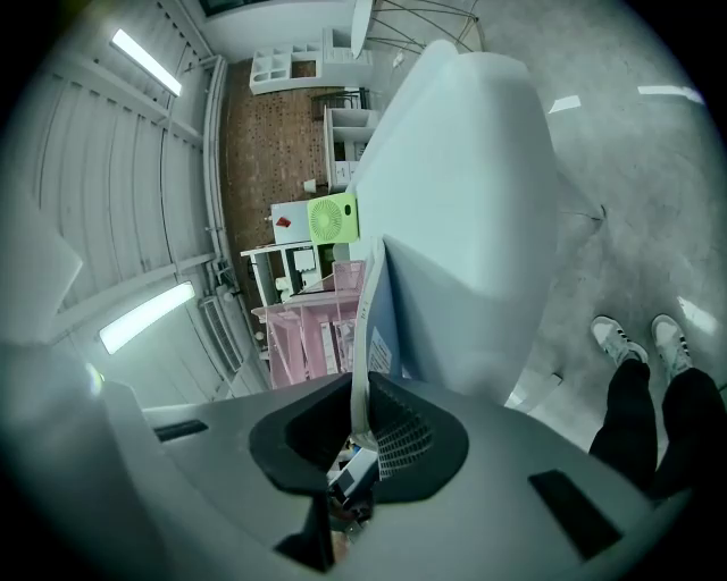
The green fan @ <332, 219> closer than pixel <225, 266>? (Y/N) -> Y
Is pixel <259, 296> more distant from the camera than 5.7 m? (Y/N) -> N
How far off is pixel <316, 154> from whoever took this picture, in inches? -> 87 in
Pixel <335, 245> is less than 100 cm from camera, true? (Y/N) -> N
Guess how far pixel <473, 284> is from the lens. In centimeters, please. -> 10 cm
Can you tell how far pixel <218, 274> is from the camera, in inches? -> 84 in
